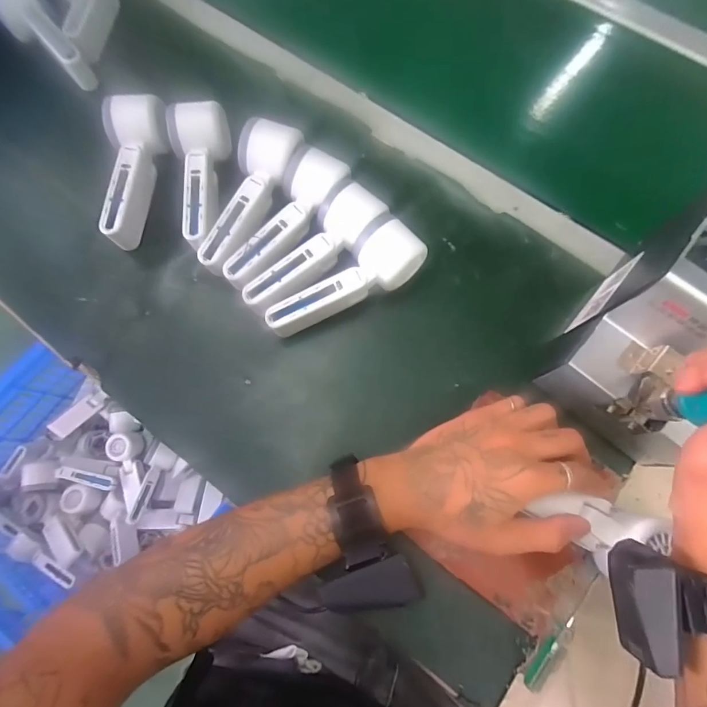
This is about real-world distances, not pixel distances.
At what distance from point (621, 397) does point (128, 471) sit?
80.9cm

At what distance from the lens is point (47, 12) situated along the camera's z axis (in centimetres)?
47.5

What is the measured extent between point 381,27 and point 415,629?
68.9 centimetres

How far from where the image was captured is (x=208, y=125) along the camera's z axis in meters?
0.421

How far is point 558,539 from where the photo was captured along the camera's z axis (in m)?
0.285

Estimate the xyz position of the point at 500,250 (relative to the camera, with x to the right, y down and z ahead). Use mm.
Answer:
(154, -108, 430)

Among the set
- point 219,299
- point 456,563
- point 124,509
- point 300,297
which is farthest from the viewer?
point 124,509

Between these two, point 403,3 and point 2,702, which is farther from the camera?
point 403,3

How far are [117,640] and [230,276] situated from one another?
0.289 m

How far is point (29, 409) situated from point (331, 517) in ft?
2.358

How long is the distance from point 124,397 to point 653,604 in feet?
1.420

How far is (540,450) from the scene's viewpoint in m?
0.295

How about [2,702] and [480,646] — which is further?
[480,646]

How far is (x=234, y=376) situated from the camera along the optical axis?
1.318ft

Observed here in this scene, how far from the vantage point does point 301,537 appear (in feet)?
0.954

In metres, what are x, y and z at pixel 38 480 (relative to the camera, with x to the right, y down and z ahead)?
(-0.567, 0.228, 0.736)

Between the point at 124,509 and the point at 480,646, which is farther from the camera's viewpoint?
the point at 124,509

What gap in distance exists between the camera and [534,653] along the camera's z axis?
0.334 metres

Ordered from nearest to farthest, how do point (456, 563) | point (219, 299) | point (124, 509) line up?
point (456, 563), point (219, 299), point (124, 509)

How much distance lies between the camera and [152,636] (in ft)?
0.868

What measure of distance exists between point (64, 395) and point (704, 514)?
3.115ft

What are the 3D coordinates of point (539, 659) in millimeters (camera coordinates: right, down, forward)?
(151, 247, 331)

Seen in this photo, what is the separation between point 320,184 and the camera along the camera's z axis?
0.407 m
